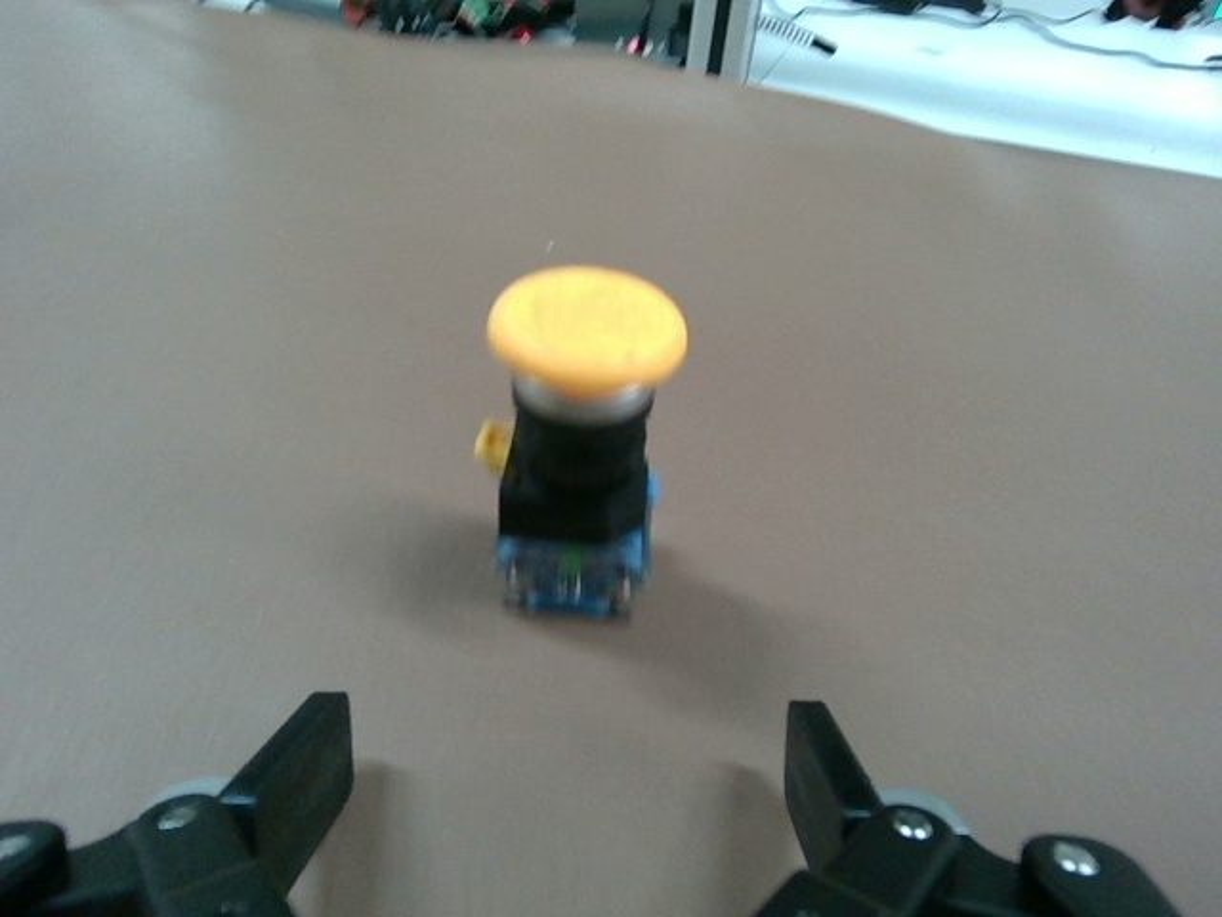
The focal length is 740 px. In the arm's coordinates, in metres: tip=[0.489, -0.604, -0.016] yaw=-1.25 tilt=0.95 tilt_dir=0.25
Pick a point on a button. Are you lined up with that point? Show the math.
Button: pixel (573, 459)
Where the gripper would land if lowered vertically: (570, 746)
Gap right in the picture ≈ -0.003 m
Gap up in the picture ≈ 0.028 m
Picture right, in the arm's axes = (cos(yaw), sin(yaw)) = (cos(-1.25), sin(-1.25)) = (0.315, -0.949)
Picture up, in the arm's axes = (-sin(yaw), cos(yaw)) = (0.949, 0.315)
Move = gap right × picture right + gap up × picture up = -0.003 × (0.315, -0.949) + 0.028 × (0.949, 0.315) = (0.026, 0.012) m
Target = tip + move = (0.489, -0.604) + (0.026, 0.012) = (0.515, -0.592) m
Distance to move = √(0.026² + 0.012²) = 0.029 m
Lined up (within 0.02 m)? 0.029 ≥ 0.02, so no
